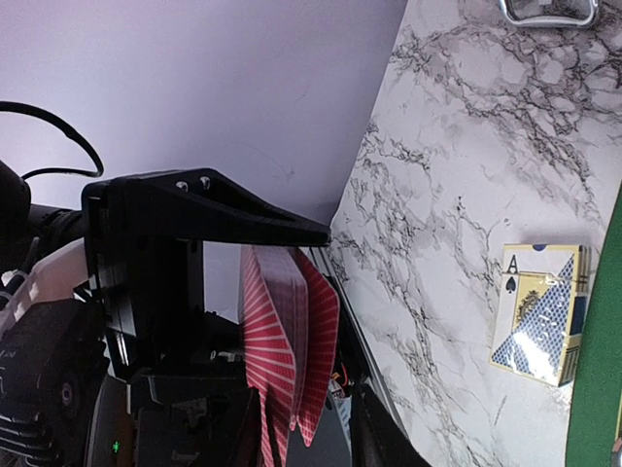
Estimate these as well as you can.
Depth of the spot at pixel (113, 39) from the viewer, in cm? 39
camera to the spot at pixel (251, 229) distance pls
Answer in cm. 12
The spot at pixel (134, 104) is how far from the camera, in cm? 46
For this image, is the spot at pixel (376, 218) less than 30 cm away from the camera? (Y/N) N.
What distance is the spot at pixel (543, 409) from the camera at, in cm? 17
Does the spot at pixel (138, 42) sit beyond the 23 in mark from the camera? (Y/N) N.
